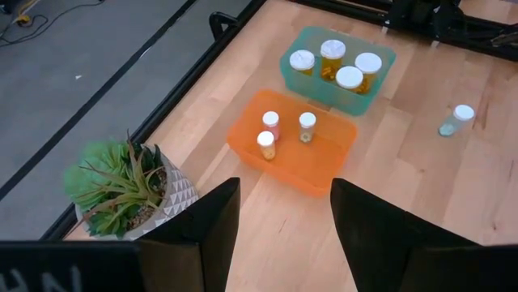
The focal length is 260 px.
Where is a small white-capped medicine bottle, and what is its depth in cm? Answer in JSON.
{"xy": [463, 114], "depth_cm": 40.7}
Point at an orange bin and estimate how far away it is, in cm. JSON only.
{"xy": [306, 165], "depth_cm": 46.3}
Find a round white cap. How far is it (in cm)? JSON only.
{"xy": [367, 63], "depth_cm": 46.7}
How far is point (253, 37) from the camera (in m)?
0.629
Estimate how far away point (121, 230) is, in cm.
31.5
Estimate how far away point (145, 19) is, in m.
2.091
